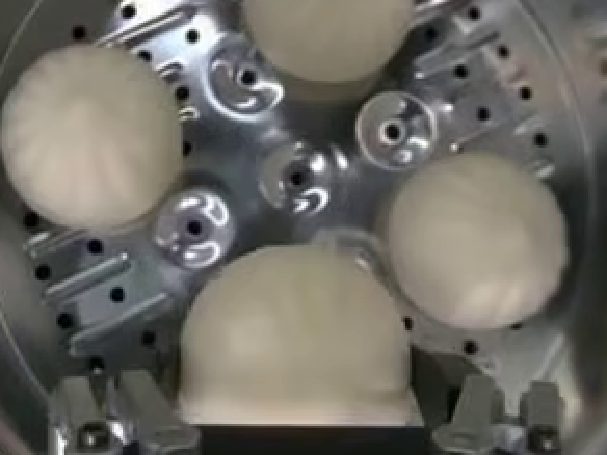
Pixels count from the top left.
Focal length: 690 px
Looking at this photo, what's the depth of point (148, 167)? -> It's about 26.4 cm away.
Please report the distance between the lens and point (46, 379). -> Estimated at 27.9 cm.
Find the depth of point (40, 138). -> It's about 24.8 cm away.
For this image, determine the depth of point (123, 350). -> It's about 28.9 cm away.
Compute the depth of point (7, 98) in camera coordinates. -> Close to 26.3 cm.
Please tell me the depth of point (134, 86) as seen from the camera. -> That's 26.0 cm.
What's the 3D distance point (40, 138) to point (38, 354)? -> About 9.2 cm, straight-line.
